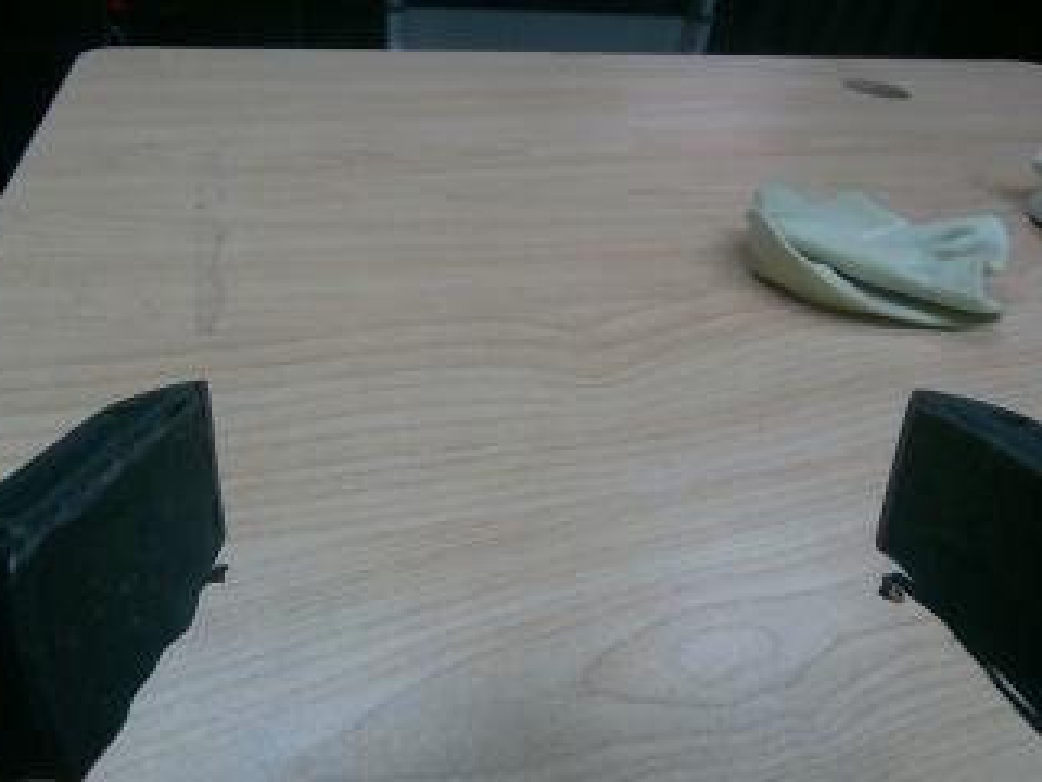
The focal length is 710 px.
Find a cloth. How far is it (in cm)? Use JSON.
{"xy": [861, 262], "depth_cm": 27.2}
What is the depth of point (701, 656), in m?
0.148
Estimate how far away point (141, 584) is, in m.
0.071
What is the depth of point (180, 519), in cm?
7.8
